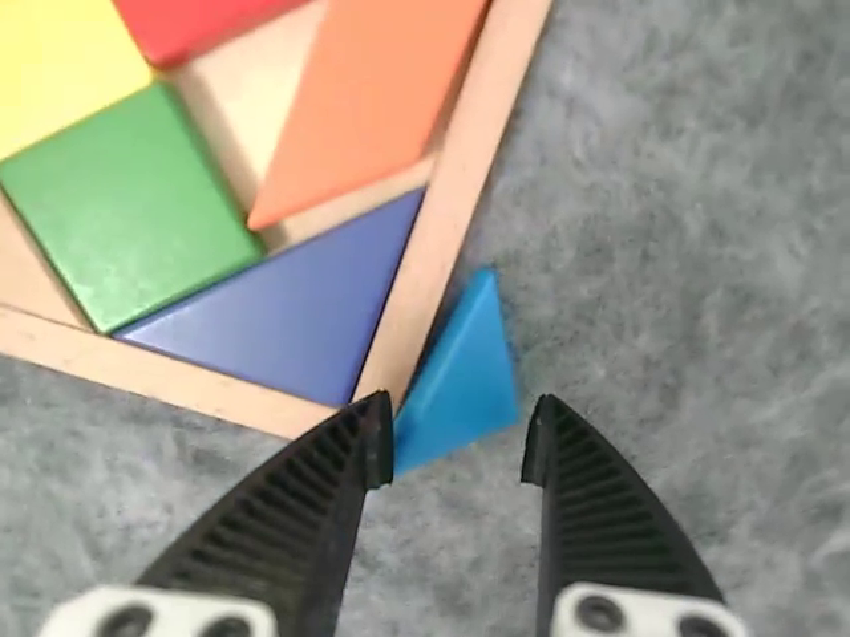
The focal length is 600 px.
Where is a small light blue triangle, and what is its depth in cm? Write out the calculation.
Position in the image: (458, 380)
Edges: (426, 362), (517, 411)
Size in pixels = sqrt((517 - 426)^2 + (411 - 362)^2) = 103 px
Real size ≈ 2.2 cm
Distance from the camera = focal length * real size / size in pixels = 600 * 2.2 / 103 = 12.8 cm
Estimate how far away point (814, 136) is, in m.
0.124
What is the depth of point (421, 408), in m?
0.124
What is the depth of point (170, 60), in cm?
10.8
